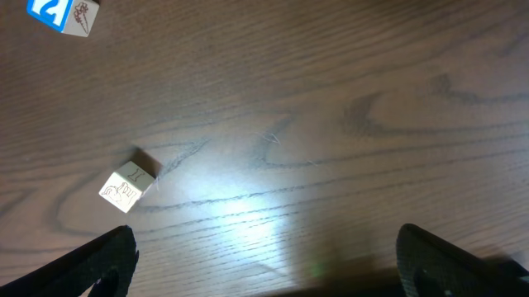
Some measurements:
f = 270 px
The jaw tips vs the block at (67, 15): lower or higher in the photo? lower
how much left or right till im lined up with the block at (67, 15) 14.6 cm to the left
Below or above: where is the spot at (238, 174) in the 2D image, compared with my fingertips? above
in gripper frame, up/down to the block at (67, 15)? 7.9 cm up
